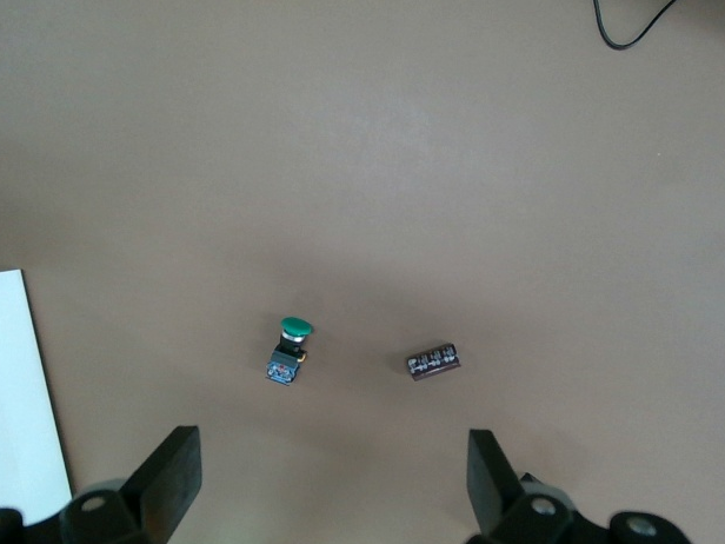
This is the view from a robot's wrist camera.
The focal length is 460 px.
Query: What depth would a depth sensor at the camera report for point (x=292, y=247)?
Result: about 57.1 centimetres
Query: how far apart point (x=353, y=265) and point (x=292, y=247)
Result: about 8.0 centimetres
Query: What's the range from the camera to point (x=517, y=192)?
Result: about 54.2 centimetres
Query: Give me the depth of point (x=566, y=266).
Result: about 55.2 centimetres
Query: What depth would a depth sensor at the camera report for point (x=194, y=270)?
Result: about 58.4 centimetres
